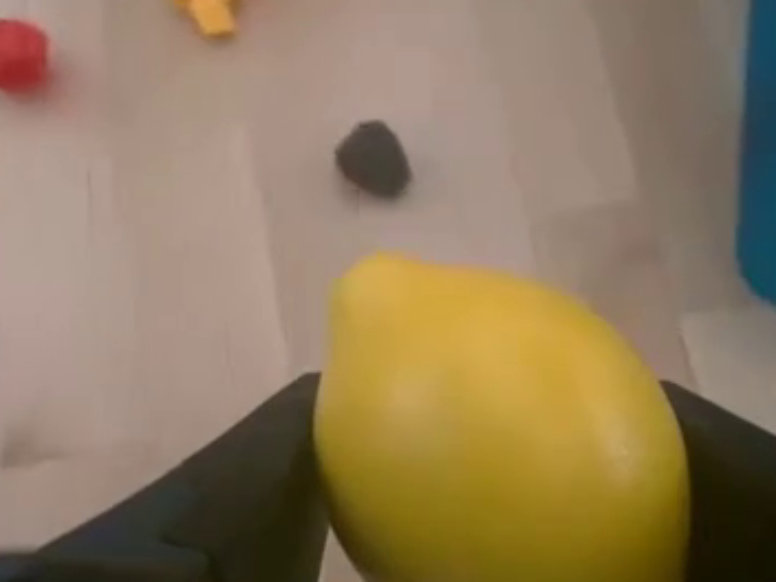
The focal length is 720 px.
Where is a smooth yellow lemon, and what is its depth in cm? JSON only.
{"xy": [501, 448], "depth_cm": 7.4}
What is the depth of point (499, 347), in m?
0.079
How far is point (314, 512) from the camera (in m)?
0.083
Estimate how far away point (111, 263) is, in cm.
24.8
